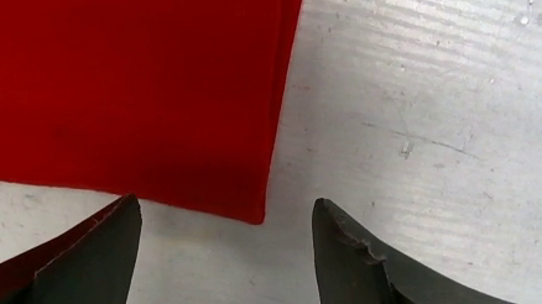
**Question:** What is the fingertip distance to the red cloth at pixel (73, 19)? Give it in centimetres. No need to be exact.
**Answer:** 8 cm

